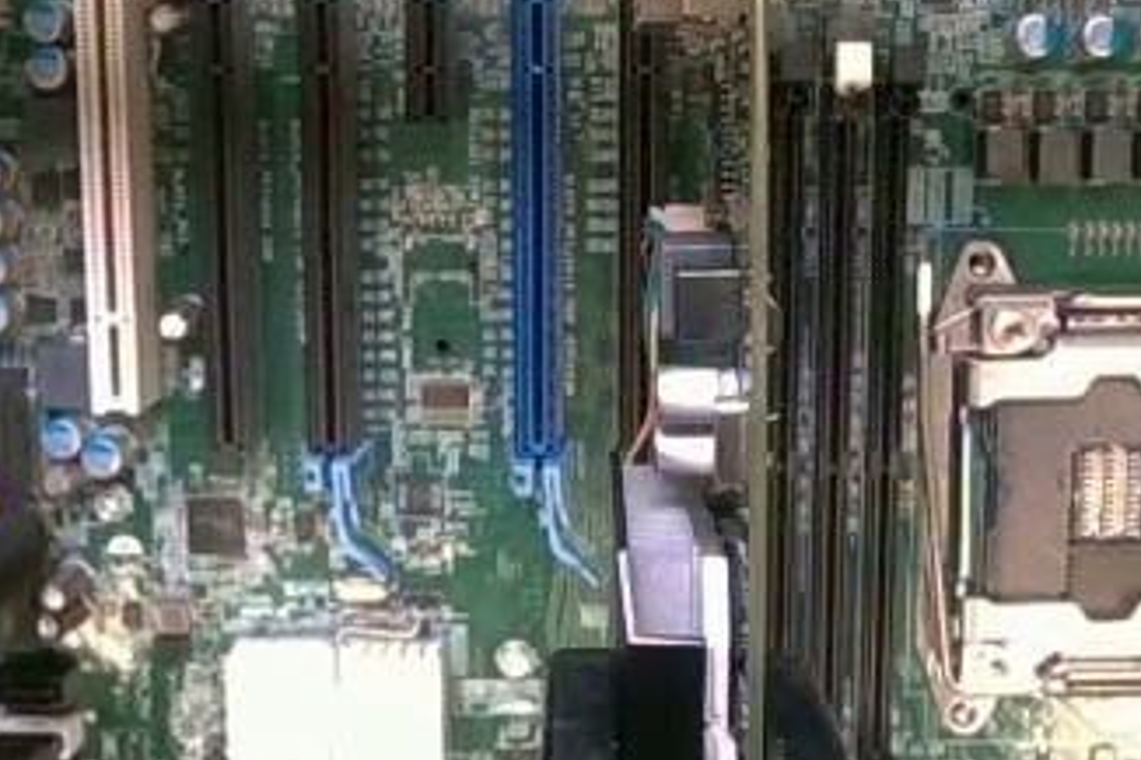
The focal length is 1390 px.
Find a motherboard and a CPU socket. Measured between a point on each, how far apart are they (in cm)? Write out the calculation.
Motherboard: pixel (351, 166), depth ≈ 27.0 cm
CPU socket: pixel (1114, 432), depth ≈ 27.5 cm
Offset across the image ≈ 16.0 cm
Depth offset = 27.5 - 27.0 = 0.5 cm
Distance = √(offset across the image² + depth offset²) = √(16.0² + 0.5²) = 16.0 cm
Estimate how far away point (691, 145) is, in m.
0.264
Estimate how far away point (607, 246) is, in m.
0.273
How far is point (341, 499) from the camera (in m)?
0.280
